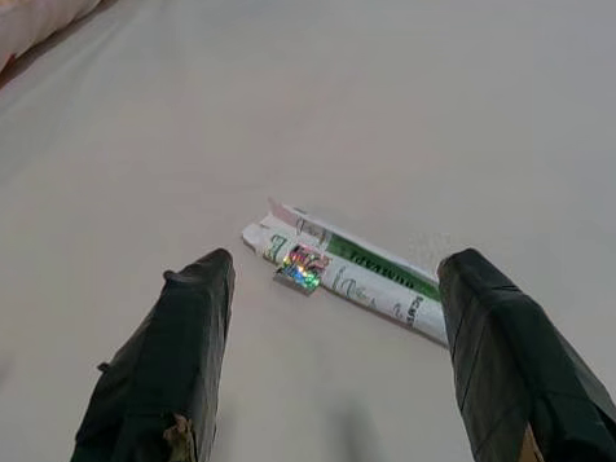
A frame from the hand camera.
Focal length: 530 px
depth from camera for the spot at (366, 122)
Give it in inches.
14.7
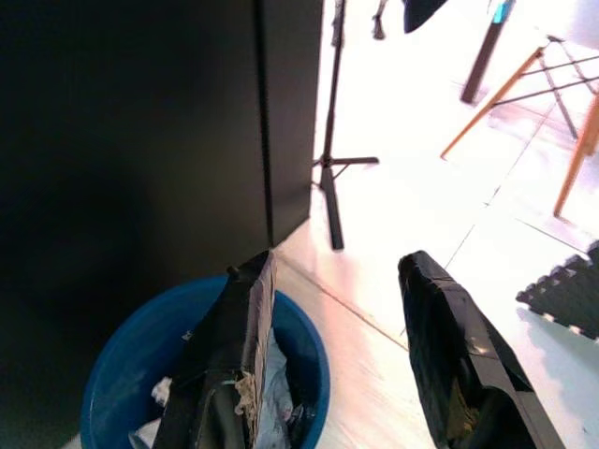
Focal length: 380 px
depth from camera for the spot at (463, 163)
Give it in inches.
43.9
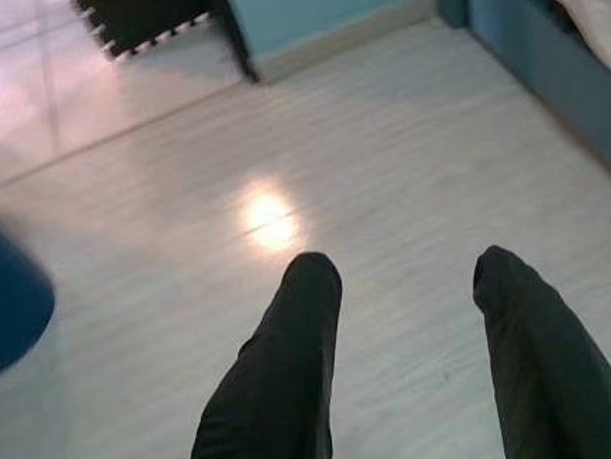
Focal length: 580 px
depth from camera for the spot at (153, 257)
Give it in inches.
41.8
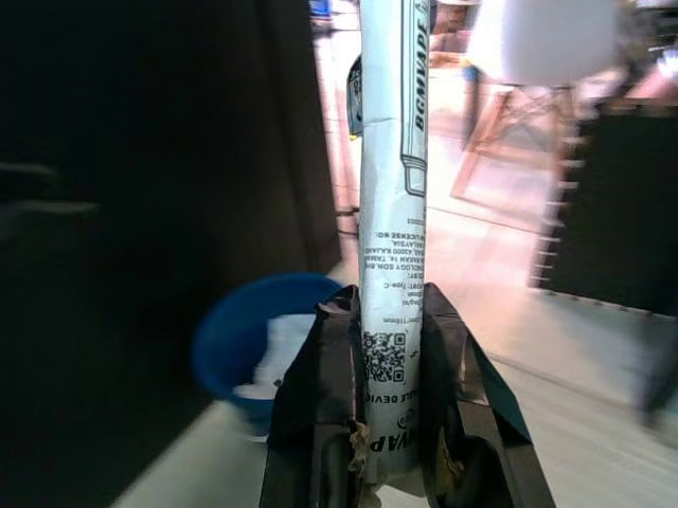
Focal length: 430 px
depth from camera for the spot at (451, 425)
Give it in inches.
2.7
